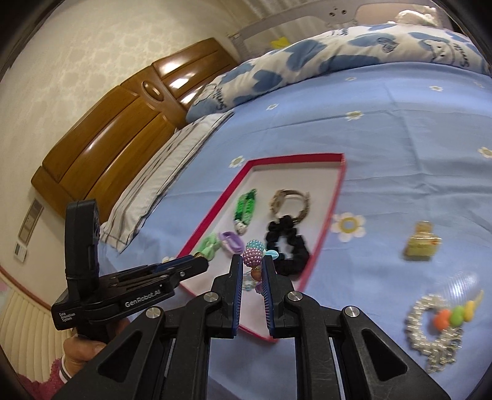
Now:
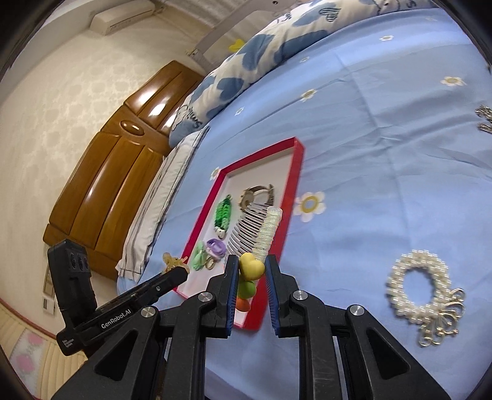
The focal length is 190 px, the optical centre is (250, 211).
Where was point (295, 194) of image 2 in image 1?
[334, 210]
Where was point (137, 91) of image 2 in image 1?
[168, 56]
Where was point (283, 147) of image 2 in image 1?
[326, 159]
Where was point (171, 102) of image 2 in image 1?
[197, 78]
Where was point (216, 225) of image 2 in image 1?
[236, 217]
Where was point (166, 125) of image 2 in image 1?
[186, 98]
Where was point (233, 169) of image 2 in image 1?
[262, 163]
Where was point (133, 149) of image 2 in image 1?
[147, 112]
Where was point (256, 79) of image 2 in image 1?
[295, 81]
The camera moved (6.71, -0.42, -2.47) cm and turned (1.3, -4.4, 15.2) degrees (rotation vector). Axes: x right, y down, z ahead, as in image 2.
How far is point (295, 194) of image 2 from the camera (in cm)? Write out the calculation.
Match in image 1: (334, 210)
Lens distortion: too large to triangulate
Estimated depth ≈ 26.1 cm
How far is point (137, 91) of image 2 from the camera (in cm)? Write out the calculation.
Match in image 1: (168, 56)
Lens distortion: too large to triangulate
Estimated depth ≈ 102.8 cm
